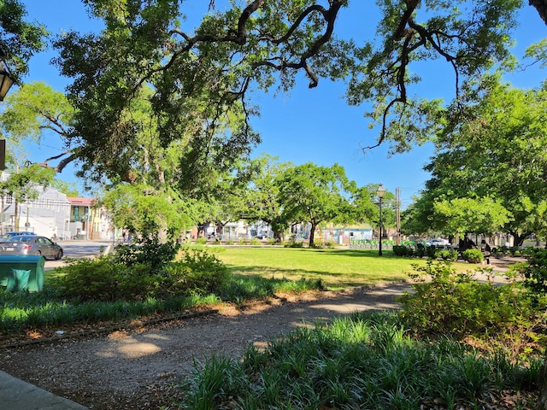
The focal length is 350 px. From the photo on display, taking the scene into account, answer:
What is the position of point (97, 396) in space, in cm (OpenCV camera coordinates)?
(-178, 193, 350)

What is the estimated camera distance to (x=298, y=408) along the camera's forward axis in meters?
2.73

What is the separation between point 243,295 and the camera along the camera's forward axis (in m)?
8.39

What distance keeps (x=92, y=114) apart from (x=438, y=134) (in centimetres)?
994

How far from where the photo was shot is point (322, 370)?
10.7 feet

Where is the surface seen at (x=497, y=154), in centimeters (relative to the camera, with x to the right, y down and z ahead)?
(1004, -228, 1553)

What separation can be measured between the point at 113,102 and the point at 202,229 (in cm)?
5803

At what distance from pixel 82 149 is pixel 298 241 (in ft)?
141

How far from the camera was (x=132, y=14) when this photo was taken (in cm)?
665

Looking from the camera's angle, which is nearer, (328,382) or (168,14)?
(328,382)

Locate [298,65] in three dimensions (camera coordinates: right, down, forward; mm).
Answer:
(642, -3560, 8844)

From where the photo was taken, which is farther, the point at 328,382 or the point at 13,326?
the point at 13,326

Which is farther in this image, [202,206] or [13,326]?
[202,206]

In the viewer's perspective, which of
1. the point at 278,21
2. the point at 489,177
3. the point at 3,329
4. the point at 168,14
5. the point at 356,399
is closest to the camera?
the point at 356,399

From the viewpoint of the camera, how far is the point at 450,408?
2639mm

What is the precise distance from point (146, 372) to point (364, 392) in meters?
2.59

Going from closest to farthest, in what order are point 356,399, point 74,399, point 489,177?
point 356,399, point 74,399, point 489,177

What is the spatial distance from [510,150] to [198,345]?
49.8 feet

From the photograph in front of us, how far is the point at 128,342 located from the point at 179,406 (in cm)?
278

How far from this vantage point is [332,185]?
41.7 m

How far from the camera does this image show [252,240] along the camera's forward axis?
54.3 metres

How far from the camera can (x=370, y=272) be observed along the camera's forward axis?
15516 millimetres

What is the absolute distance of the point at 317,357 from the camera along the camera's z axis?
3713 mm
